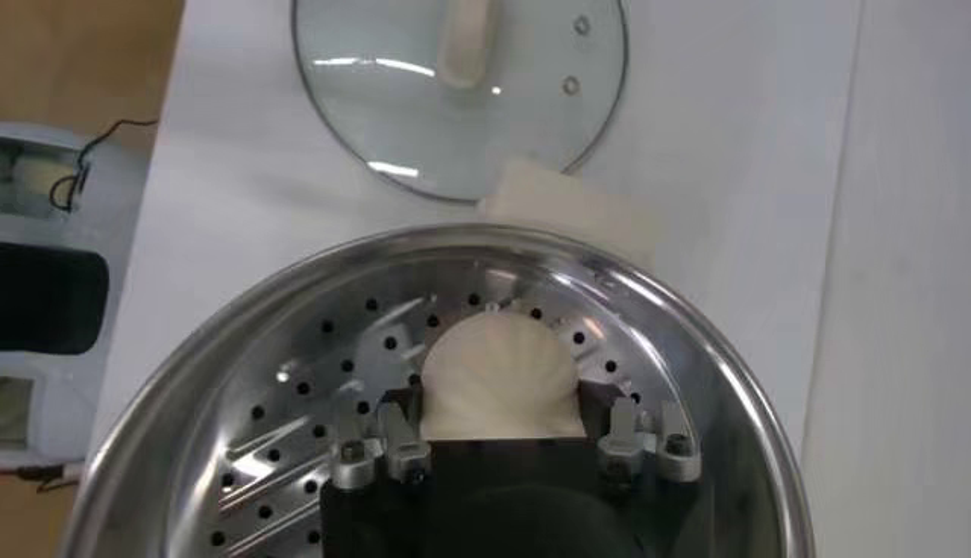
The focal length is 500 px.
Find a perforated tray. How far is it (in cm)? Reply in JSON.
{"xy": [304, 410], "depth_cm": 25.4}
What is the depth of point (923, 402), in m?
0.467
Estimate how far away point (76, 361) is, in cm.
81.3
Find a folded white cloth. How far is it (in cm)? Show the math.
Location: (571, 205)
Opposite edges: (496, 187), (658, 237)
Span in the image = √((658 − 496)² + (237 − 187)²) = 170 px
Actual span ≈ 8.0 cm
Distance from the camera = focal length × actual span / span in the image = 500 × 8.0 / 170 = 23.5 cm
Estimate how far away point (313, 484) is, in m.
0.253
